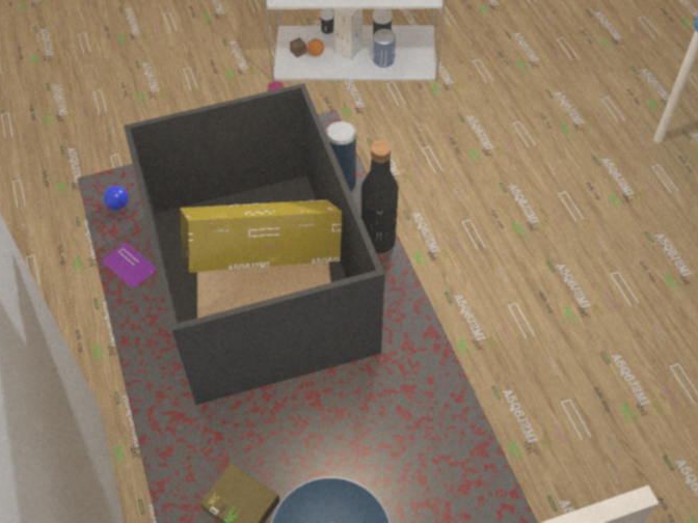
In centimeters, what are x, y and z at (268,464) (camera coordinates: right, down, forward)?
(-11.8, 29.8, 131.8)

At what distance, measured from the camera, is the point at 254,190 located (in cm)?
162.1

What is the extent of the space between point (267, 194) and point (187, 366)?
44.0 cm

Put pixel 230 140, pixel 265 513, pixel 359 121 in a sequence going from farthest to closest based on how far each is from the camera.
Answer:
pixel 359 121 → pixel 230 140 → pixel 265 513

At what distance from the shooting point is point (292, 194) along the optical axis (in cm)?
161.5

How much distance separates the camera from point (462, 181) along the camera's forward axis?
9.113ft

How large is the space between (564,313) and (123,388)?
1.210 metres

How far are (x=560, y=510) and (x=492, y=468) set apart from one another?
95.5 centimetres

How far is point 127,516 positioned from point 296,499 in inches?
41.97

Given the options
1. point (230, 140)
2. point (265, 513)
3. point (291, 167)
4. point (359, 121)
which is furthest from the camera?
point (359, 121)

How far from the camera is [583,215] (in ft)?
8.844

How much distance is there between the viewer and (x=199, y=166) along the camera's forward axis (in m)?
1.534

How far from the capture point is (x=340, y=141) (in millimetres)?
1512

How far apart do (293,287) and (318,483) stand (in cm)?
30.5

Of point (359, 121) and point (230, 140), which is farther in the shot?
point (359, 121)

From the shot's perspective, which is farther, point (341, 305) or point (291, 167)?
point (291, 167)

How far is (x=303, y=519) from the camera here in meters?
1.258

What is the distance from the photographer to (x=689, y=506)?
7.146 feet

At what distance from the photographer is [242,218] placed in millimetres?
1301

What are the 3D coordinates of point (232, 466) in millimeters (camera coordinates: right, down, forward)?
(-167, 294, 1286)

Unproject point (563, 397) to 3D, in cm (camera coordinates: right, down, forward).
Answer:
(55.1, 35.1, 234.7)
